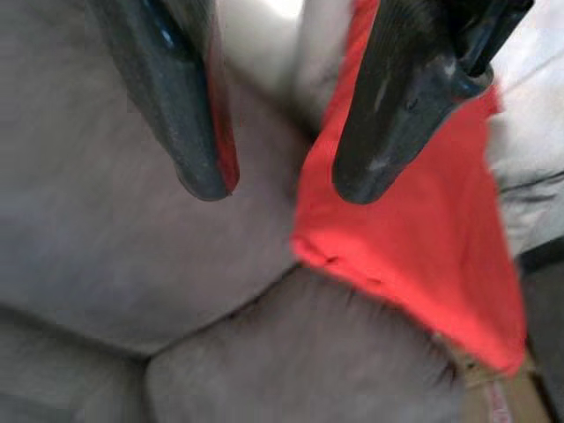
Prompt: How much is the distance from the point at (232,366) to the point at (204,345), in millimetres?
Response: Around 92 millimetres, point to point.

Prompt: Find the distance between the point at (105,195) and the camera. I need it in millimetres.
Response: The depth is 394 millimetres.

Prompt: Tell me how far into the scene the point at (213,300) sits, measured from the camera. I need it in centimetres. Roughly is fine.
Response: I'd say 50 centimetres.

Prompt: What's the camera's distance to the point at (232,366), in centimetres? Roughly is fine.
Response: I'd say 54 centimetres.

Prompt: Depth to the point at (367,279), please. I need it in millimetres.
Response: About 334 millimetres.

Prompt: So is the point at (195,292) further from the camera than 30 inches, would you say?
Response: No

